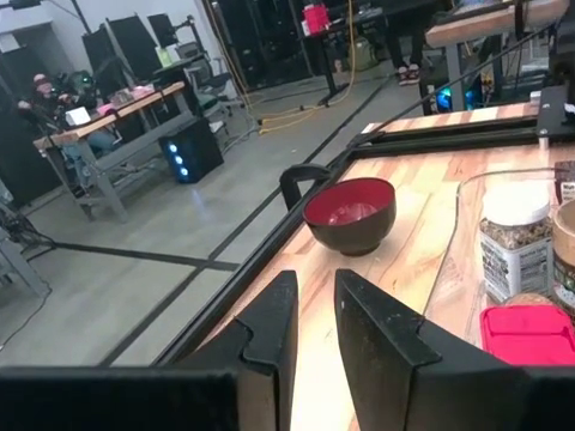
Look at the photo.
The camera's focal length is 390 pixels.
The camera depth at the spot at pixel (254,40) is 537.8 cm.
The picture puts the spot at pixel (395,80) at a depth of 451.7 cm.
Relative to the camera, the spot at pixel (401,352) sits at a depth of 6.2 cm.
